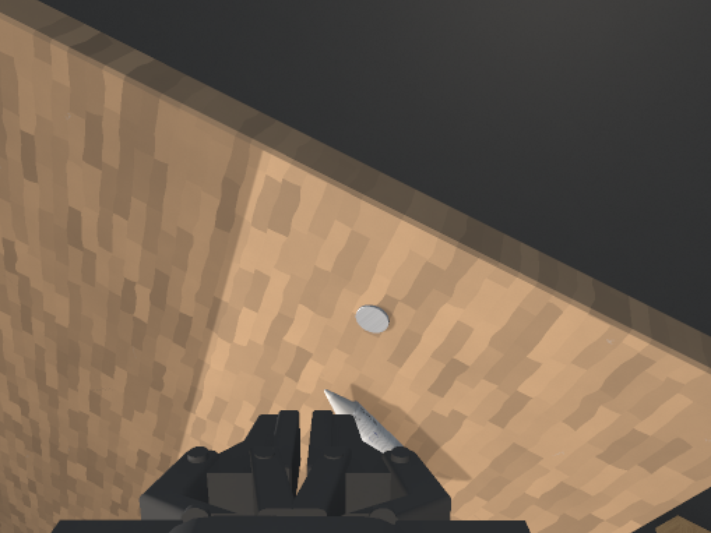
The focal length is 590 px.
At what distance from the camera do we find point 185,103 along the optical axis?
0.993 feet

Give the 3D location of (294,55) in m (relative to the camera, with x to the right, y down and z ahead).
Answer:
(-0.110, -0.376, 1.069)

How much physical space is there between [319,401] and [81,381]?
22.4 centimetres

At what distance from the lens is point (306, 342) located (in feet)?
1.236

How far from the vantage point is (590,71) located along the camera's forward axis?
0.936 m

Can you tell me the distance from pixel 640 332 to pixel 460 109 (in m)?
0.797

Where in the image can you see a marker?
(365, 423)

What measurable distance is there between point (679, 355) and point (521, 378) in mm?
80

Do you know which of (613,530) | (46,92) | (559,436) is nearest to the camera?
(46,92)

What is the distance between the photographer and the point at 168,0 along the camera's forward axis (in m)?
1.083

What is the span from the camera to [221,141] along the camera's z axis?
306mm

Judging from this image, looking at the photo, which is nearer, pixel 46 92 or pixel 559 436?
pixel 46 92

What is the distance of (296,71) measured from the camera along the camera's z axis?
108.6 cm

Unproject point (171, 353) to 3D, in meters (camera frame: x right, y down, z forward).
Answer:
(-0.135, 0.064, 0.431)

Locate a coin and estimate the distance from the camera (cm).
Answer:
(372, 318), 34.4 cm

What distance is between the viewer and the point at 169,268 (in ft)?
1.234

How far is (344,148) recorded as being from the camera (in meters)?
1.149

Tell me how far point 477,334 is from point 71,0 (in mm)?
1155

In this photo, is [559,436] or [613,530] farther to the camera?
[613,530]
